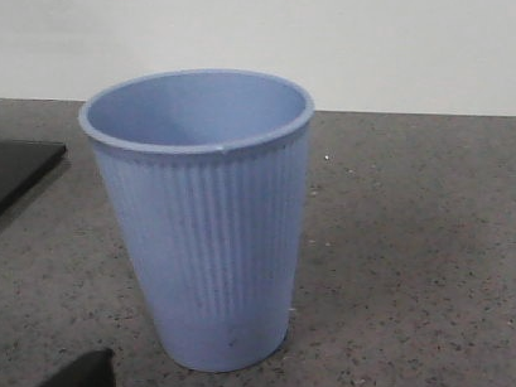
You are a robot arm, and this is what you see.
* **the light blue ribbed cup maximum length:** 4.8 inches
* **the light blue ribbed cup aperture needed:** 2.8 inches
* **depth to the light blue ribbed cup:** 7.7 inches
